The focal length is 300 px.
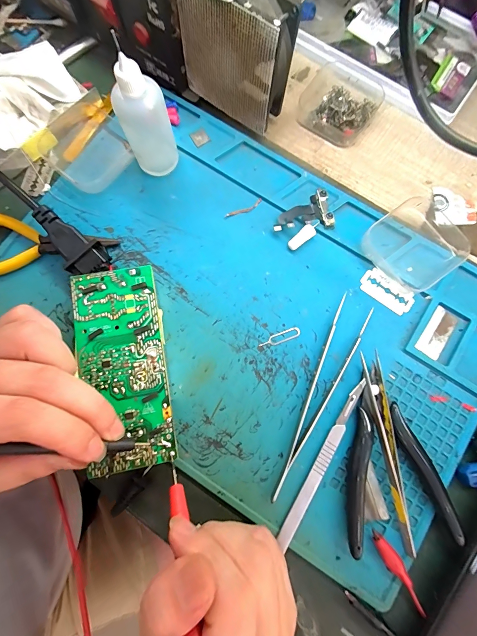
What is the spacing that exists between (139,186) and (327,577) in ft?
1.05

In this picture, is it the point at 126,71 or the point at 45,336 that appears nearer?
the point at 45,336

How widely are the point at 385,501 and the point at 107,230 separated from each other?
0.29 metres

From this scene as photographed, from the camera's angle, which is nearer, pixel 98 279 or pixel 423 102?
pixel 423 102

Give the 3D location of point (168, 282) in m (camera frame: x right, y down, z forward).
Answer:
(-0.055, -0.028, 0.238)

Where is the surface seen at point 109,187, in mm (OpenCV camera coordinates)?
(-108, -109, 252)

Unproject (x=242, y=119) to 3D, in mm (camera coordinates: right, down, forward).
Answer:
(4, -170, 257)

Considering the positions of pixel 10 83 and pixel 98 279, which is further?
pixel 10 83

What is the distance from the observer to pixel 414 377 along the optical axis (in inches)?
8.82

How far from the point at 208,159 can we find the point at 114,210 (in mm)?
90

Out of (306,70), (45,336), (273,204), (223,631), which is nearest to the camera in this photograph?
(223,631)

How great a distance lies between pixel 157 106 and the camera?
0.652 feet

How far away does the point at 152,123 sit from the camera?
20.8 cm

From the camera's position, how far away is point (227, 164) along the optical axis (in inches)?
10.11

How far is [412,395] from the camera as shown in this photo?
0.22 m

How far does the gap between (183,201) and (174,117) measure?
77mm

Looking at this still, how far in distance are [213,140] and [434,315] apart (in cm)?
23.2

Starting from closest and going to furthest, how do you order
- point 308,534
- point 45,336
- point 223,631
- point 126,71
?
point 223,631 → point 45,336 → point 126,71 → point 308,534

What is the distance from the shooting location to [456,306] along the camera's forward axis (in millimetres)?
231

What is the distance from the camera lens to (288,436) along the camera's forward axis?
0.708 ft

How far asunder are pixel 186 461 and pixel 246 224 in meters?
0.19

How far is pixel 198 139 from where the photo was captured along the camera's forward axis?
10.15 inches

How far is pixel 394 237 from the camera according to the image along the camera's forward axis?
0.789 ft
